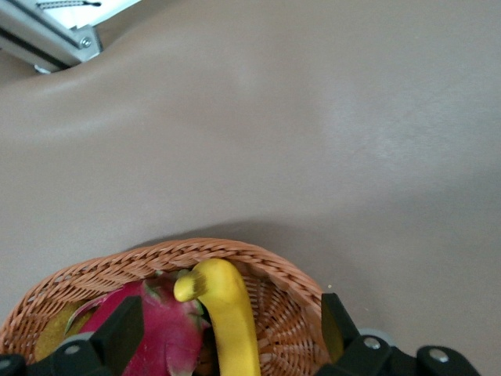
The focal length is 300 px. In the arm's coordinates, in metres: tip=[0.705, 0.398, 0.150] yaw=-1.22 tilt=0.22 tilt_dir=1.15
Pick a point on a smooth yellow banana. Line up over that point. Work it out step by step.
Smooth yellow banana: pixel (214, 282)
Going straight down, the gripper lands at: (254, 266)
Gap right in the image ≈ -0.026 m
Gap up in the image ≈ -0.007 m
Image right, in the arm's axes = (cos(yaw), sin(yaw)) = (cos(-1.22), sin(-1.22)) = (0.344, -0.939)
Image up, in the arm's axes = (-sin(yaw), cos(yaw)) = (0.939, 0.344)
Move = gap right × image right + gap up × image up = -0.026 × (0.344, -0.939) + (-0.007) × (0.939, 0.344) = (-0.016, 0.022) m
Target = tip + move = (0.705, 0.398) + (-0.016, 0.022) = (0.689, 0.420) m
Distance to move = √((-0.016)² + 0.022²) = 0.027 m
Lined up before the move (within 0.02 m)? 0.027 ≥ 0.02, so no
